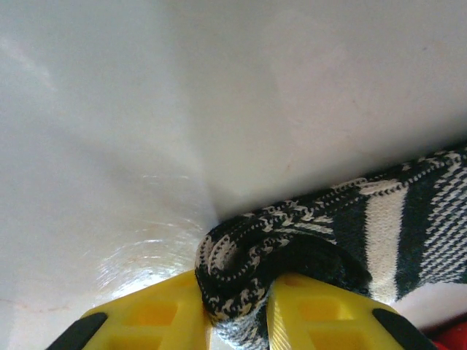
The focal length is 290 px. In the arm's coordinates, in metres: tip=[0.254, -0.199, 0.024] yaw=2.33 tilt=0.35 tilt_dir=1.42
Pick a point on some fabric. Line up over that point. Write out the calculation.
Fabric: at (408, 227)
Spot straight below the gripper: (238, 281)
Offset right in the image: about 0.053 m
Offset up in the image: about 0.016 m
Image right, in the arm's axes = (cos(yaw), sin(yaw)) = (cos(2.33), sin(2.33)) = (-0.688, 0.725)
Image up, in the arm's axes = (-sin(yaw), cos(yaw)) = (-0.725, -0.688)
Move = offset right * image right + offset up * image up = 0.053 * (-0.688, 0.725) + 0.016 * (-0.725, -0.688) = (-0.048, 0.027) m
New position = tip + move = (0.254, -0.199) + (-0.048, 0.027) = (0.206, -0.172) m
Length of the move = sqrt((-0.048)^2 + 0.027^2) = 0.055 m
Lined up before the move (within 0.02 m)? 0.055 >= 0.02, so no
